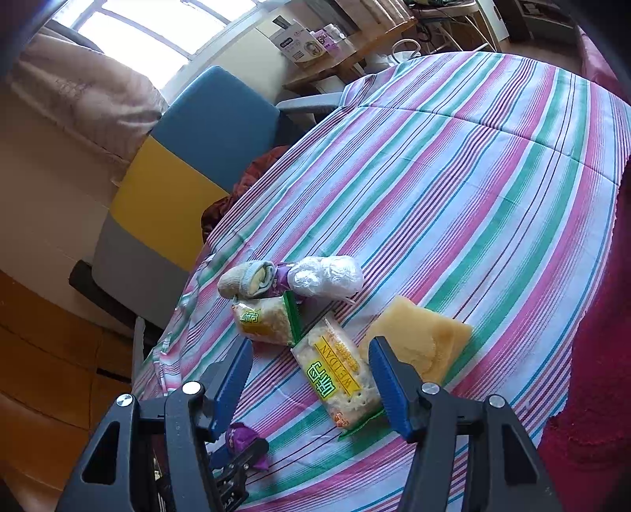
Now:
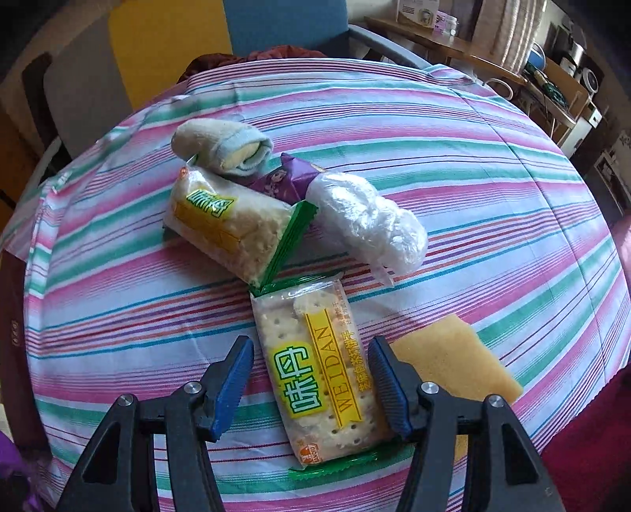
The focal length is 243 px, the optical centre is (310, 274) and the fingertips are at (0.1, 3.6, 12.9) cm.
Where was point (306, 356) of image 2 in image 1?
[320, 365]
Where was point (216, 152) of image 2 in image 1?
[242, 288]
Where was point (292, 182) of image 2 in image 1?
[281, 283]
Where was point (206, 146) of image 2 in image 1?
[236, 288]
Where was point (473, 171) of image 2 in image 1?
[395, 169]
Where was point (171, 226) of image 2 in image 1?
[244, 337]
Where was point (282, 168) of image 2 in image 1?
[275, 277]
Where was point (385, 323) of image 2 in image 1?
[367, 326]
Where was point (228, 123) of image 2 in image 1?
[239, 268]
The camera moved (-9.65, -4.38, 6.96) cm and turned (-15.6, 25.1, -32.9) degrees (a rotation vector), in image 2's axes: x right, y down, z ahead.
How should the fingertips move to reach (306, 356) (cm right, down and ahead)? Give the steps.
Match in image 1: (320, 365)
Lens distortion: small
Without the rotation = (320, 365) rotated by (15.6, -25.1, 32.9) degrees = (179, 263)
Shift in x = 179 - 306 = -127 px
Pixels from centre = 179 - 310 = -131 px
Depth = (focal length × move right - pixels from centre × move ahead) / shift = (243 × (-9.65) - (-131) × 6.96) / (-127) = (-2344.95 - (-911.76)) / (-127) = -1433.19 / (-127) = 11.3 cm
Right of the camera ≈ -0.2 cm
Down from the camera ≈ 4.0 cm
From the fingertips = (right, down, depth) - fingertips = (-0.2, 4.0, 11.3) - (0.1, 3.6, 12.9) = (-0.3, 0.4, -1.6) cm
If I closed now, would that point be between the fingertips? yes
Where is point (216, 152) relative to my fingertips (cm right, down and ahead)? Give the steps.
Match in image 1: (242, 288)
Lens distortion: too large to triangulate
Estimated depth ≈ 14.0 cm
Right of the camera ≈ -6.3 cm
Down from the camera ≈ -8.3 cm
From the fingertips = (right, down, depth) - fingertips = (-6.3, -8.3, 14.0) - (0.1, 3.6, 12.9) = (-6.4, -11.9, 1.1) cm
If I closed now, would that point be between the fingertips? no
